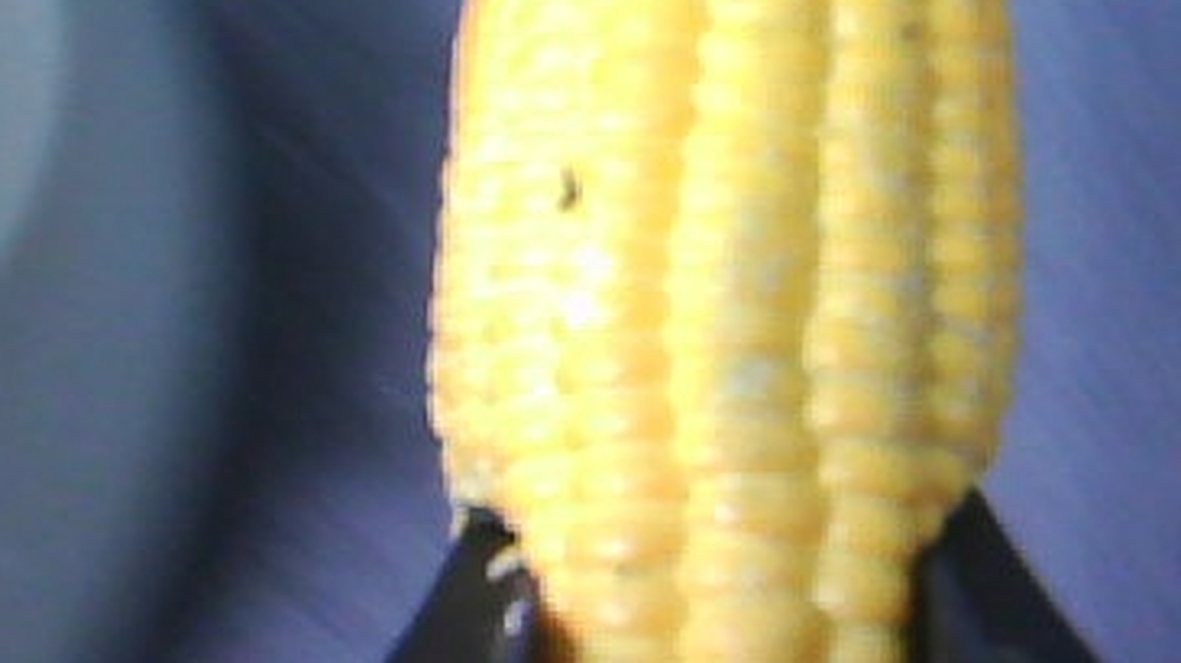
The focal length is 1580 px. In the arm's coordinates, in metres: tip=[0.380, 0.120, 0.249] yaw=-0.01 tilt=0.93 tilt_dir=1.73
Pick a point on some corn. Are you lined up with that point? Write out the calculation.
Corn: pixel (723, 286)
Spot straight below the gripper: (685, 609)
Gap right in the picture ≈ 0.011 m
Gap up in the picture ≈ 0.007 m
Picture right, in the arm's axes = (cos(yaw), sin(yaw)) = (cos(-0.01), sin(-0.01)) = (1.000, -0.010)
Picture up, in the arm's axes = (-sin(yaw), cos(yaw)) = (0.010, 1.000)
Move = gap right × picture right + gap up × picture up = 0.011 × (1.000, -0.010) + 0.007 × (0.010, 1.000) = (0.011, 0.007) m
New position = tip + move = (0.380, 0.120) + (0.011, 0.007) = (0.391, 0.127) m
Distance to move = √(0.011² + 0.007²) = 0.013 m
Lined up (within 0.02 m)? 0.013 < 0.02, so yes
